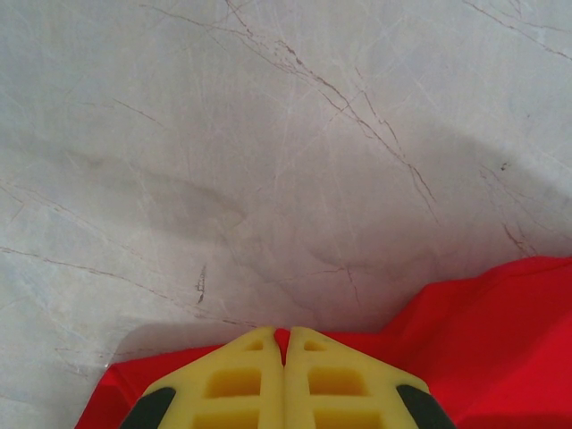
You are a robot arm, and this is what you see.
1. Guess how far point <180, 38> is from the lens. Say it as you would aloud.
ten centimetres
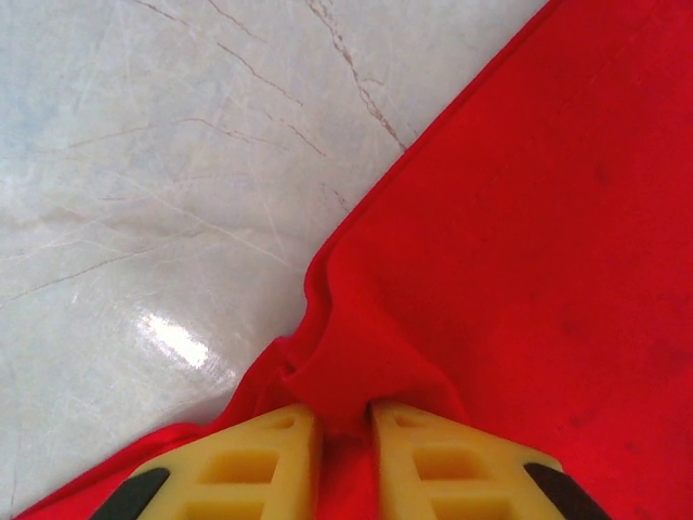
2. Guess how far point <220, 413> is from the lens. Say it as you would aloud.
nine centimetres
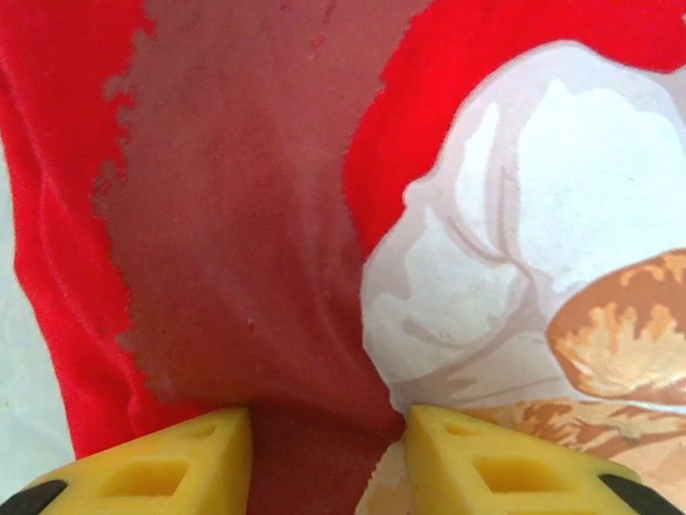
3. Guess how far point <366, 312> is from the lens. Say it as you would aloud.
eight centimetres
